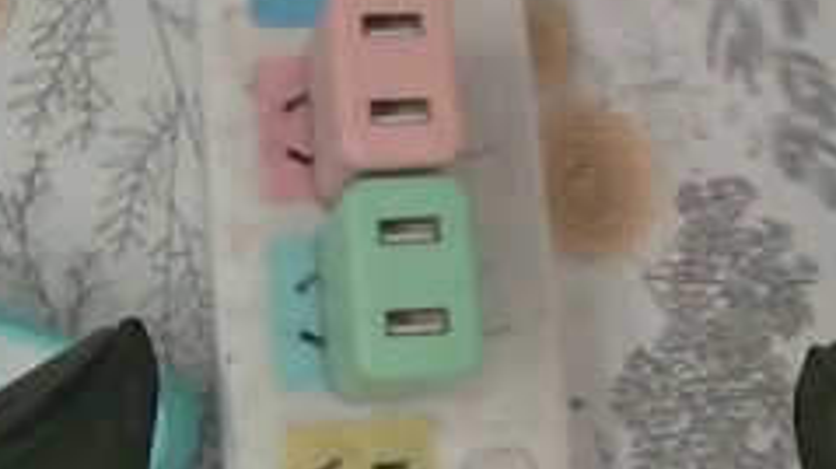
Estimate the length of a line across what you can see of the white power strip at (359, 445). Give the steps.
Real span: about 7.6 cm
Edge pixels: (226, 455), (565, 432)
Apparent span = sqrt((565 - 226)^2 + (455 - 432)^2) = 340 px
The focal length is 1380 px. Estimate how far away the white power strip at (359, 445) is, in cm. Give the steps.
Distance from the camera = focal length * real span / apparent span = 1380 * 7.6 / 340 = 30.8 cm
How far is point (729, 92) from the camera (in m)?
0.375
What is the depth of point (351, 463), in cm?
30.2
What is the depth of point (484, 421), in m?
0.310
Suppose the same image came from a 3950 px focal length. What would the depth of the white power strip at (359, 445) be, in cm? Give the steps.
Distance from the camera = focal length * real span / apparent span = 3950 * 7.6 / 340 = 88.3 cm
